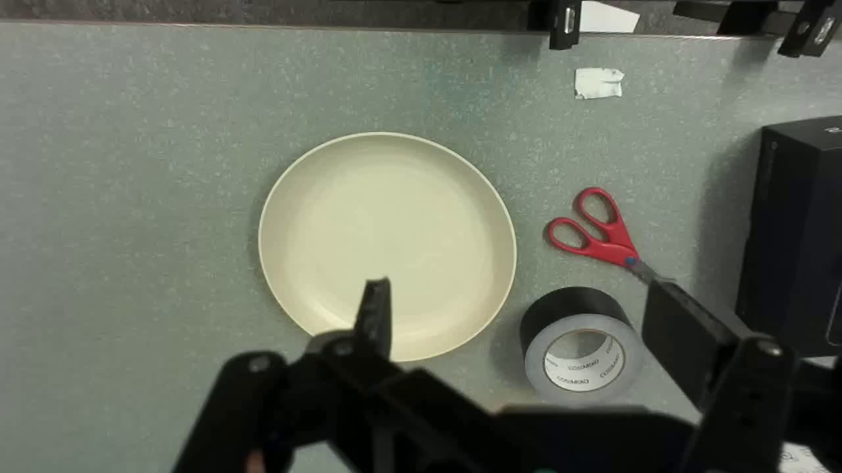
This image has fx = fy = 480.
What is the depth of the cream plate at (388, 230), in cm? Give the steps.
Actual size ≈ 25.5 cm
Opposite edges: (264, 205), (513, 281)
Size in pixels = √((513 - 264)² + (281 - 205)²) = 260 px
Depth = focal length · actual size / size in pixels = 480 · 25.5 / 260 = 47.1 cm
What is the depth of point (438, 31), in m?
0.42
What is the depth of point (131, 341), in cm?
58.6
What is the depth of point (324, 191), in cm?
48.0
